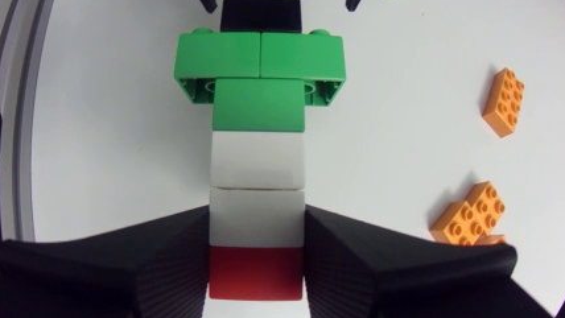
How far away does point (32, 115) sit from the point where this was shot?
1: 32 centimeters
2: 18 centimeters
2
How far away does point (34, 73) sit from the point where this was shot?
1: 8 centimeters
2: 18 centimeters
2
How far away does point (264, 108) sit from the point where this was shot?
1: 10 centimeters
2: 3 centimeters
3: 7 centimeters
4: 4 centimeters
1
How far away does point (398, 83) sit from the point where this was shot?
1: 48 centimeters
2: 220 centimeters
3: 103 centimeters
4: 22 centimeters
4
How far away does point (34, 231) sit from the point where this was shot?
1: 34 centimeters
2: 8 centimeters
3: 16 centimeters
3
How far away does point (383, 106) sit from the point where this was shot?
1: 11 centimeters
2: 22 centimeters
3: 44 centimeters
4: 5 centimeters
2
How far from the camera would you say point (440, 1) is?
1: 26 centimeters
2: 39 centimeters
1
